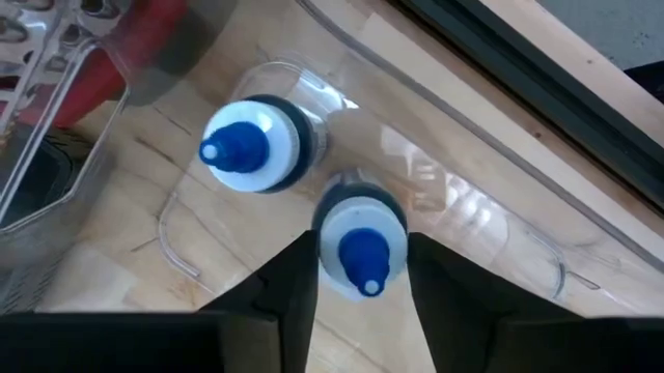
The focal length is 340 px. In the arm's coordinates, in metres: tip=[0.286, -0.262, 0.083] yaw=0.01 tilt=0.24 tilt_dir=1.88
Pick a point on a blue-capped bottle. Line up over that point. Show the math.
Blue-capped bottle: pixel (264, 143)
Spot straight below the gripper: (365, 245)
Gap right in the picture ≈ -0.030 m
Gap up in the picture ≈ 0.032 m
Picture right, in the arm's axes = (cos(yaw), sin(yaw)) = (cos(0.01), sin(0.01)) = (1.000, 0.010)
Picture up, in the arm's axes = (-sin(yaw), cos(yaw)) = (-0.010, 1.000)
Move = gap right * picture right + gap up * picture up = -0.030 * (1.000, 0.010) + 0.032 * (-0.010, 1.000) = (-0.030, 0.032) m
New position = tip + move = (0.286, -0.262) + (-0.030, 0.032) = (0.256, -0.230) m
Distance to move = sqrt((-0.030)^2 + 0.032^2) = 0.044 m
Already lined up (within 0.02 m)? 0.044 >= 0.02, so no
